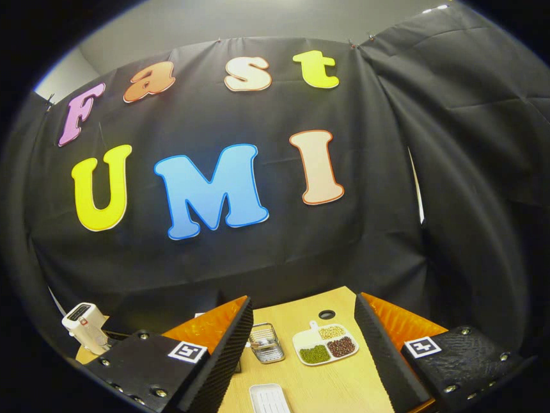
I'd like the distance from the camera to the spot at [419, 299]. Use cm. 61.9 cm
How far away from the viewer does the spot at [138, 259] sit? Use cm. 57.4 cm
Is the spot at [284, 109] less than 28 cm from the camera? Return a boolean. false
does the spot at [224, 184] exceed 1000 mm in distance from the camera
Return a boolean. false
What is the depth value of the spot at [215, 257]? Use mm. 636 mm
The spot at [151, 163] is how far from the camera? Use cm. 58.7 cm
